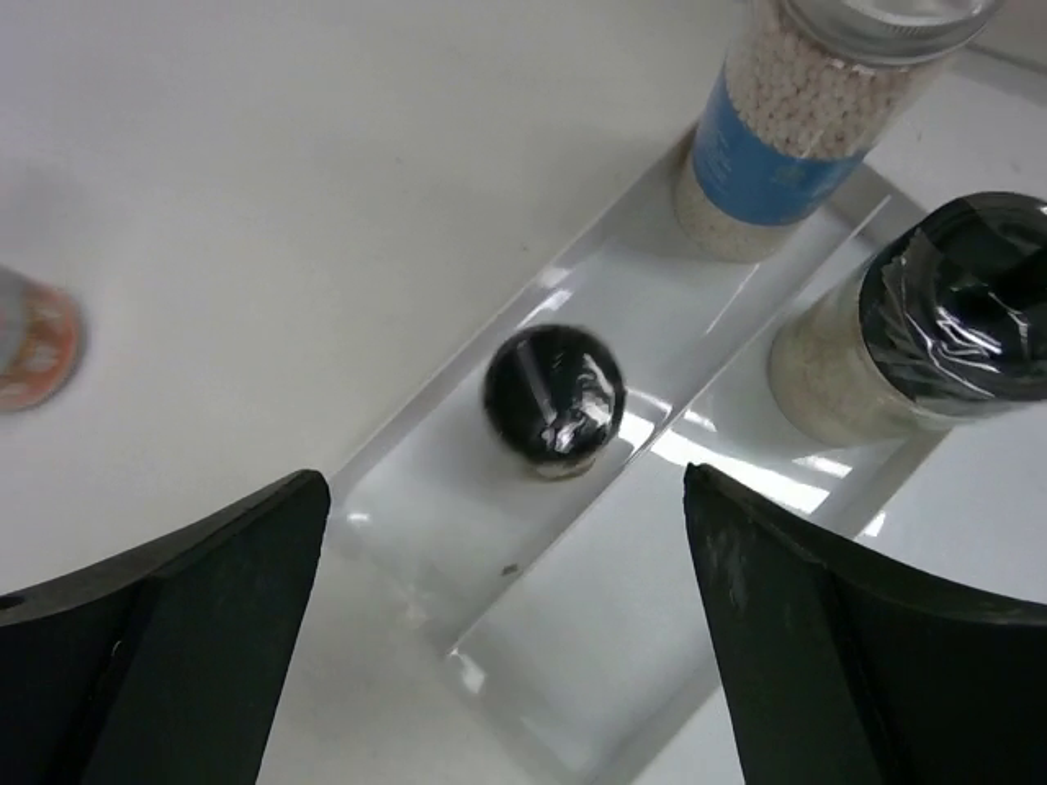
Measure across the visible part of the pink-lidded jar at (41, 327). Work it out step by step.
Real size ≈ 5.2 cm
Edges: (41, 285), (41, 401)
Size in the image = 401 - 285 = 116 px
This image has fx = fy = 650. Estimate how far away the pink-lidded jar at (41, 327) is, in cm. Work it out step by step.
Distance = focal length × real size / size in the image = 650 × 5.2 / 116 = 29.1 cm
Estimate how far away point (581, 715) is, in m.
0.263
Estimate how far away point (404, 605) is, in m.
0.276
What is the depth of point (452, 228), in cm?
30.3
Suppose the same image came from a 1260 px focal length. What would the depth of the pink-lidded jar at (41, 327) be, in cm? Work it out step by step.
Distance = focal length × real size / size in the image = 1260 × 5.2 / 116 = 56.5 cm
